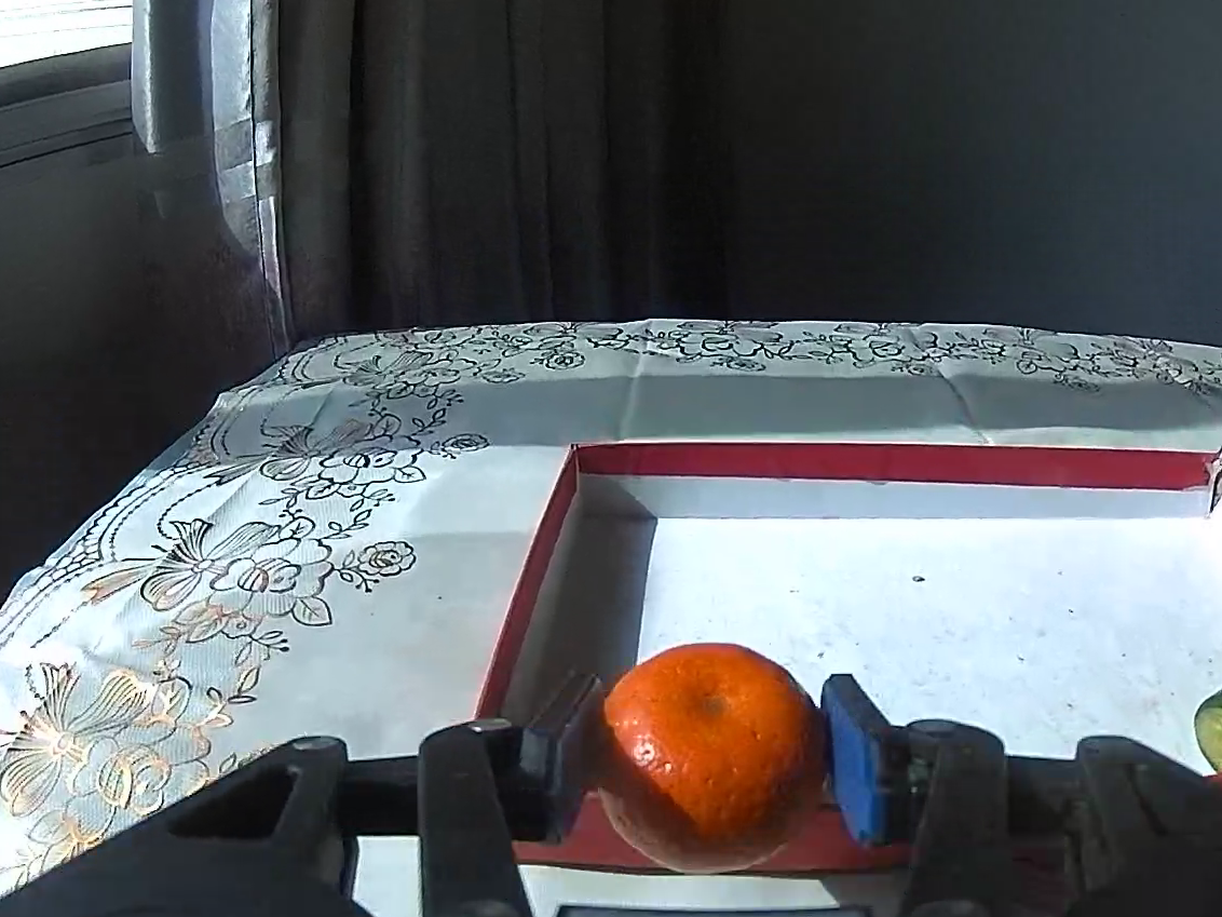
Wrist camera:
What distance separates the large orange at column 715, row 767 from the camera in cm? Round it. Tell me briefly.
Roughly 12 cm.
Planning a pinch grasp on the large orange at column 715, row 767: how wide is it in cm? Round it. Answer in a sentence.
It measures about 4 cm.
